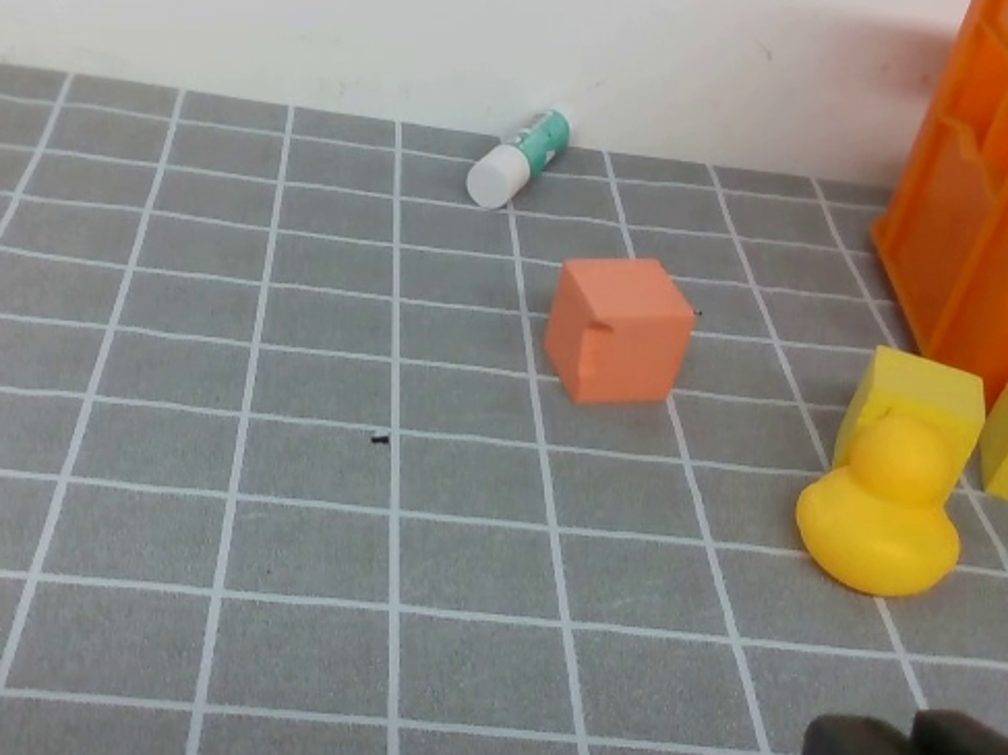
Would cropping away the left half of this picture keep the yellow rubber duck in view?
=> yes
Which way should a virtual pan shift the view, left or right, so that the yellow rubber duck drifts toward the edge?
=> left
